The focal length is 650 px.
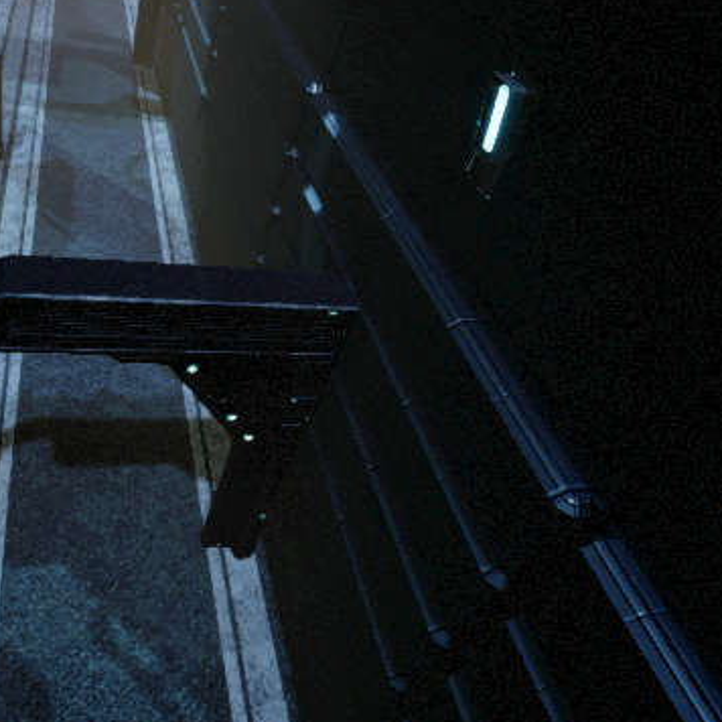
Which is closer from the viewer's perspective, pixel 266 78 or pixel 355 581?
pixel 355 581

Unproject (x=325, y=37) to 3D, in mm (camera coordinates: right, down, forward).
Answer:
(-452, -4189, 7975)

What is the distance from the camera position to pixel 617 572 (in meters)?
4.08

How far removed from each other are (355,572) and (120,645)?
145 inches

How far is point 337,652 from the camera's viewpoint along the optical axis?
7.69 metres

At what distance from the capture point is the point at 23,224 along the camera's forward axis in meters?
13.1

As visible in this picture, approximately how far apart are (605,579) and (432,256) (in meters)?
2.86

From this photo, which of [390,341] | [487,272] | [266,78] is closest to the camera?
[487,272]

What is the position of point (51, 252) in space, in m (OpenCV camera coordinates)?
(-6.57, -2.30, 12.75)

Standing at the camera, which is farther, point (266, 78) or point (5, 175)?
point (5, 175)

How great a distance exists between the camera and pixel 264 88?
984 centimetres

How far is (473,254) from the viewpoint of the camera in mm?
5368

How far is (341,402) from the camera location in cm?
707

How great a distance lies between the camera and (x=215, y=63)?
494 inches

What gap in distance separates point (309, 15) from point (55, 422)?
24.2ft

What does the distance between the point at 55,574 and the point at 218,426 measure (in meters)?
3.57

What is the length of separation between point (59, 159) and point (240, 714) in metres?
13.2

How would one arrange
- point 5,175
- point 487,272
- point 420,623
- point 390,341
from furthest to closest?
point 5,175, point 390,341, point 420,623, point 487,272

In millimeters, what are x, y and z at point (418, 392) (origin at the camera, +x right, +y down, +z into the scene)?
(469, 240, 5987)

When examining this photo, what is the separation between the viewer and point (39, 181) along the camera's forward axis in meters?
14.3

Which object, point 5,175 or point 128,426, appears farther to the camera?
point 5,175

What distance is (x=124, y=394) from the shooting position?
1097cm

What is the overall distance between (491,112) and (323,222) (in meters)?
3.07
